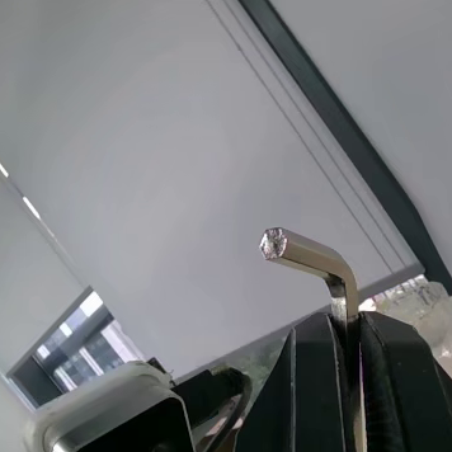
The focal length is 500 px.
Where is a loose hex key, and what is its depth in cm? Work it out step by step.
Position in the image: (319, 258)
Edge pixels: (268, 229), (359, 302)
Apparent span = sqrt((359 - 268)^2 + (302 - 229)^2) = 117 px
Real span ≈ 2.2 cm
Distance from the camera = focal length * real span / apparent span = 500 * 2.2 / 117 = 9.4 cm
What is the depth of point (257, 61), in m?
1.05
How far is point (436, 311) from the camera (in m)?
0.61
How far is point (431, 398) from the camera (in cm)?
6.8
